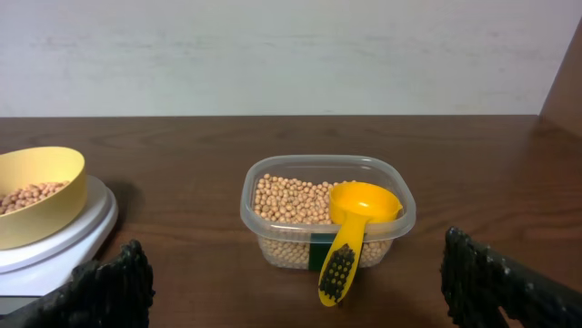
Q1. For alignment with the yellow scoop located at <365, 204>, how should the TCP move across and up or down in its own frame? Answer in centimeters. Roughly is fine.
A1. 8 centimeters right and 9 centimeters down

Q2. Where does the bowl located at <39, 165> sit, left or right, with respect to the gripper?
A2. Left

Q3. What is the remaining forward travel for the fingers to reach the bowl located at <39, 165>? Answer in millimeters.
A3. 217 millimeters

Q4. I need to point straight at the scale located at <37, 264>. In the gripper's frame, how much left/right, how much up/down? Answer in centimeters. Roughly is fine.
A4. 23 centimeters left and 12 centimeters down

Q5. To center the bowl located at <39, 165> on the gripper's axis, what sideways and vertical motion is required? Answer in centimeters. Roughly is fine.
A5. 27 centimeters left and 6 centimeters down

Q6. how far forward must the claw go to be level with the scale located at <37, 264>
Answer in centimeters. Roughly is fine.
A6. 13 centimeters

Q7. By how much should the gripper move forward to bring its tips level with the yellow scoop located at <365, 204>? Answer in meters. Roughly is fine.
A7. 0.18 meters

